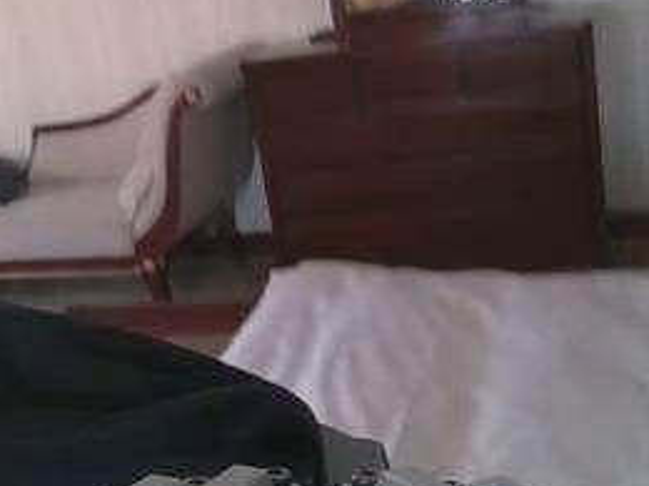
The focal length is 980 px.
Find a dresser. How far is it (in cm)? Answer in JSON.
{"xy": [430, 138], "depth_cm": 324.8}
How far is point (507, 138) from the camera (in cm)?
316.6
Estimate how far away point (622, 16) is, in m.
3.381
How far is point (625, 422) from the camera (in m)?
1.257
